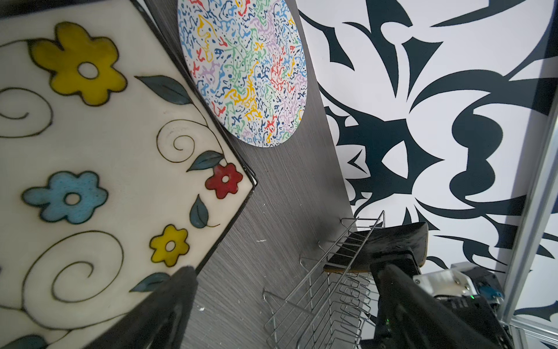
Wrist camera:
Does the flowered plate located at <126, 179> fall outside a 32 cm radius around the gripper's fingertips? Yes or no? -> No
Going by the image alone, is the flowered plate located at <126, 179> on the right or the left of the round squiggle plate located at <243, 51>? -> Left
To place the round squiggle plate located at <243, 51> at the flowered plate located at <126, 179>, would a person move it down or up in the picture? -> Down
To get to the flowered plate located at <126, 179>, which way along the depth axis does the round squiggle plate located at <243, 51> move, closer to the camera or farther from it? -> Closer
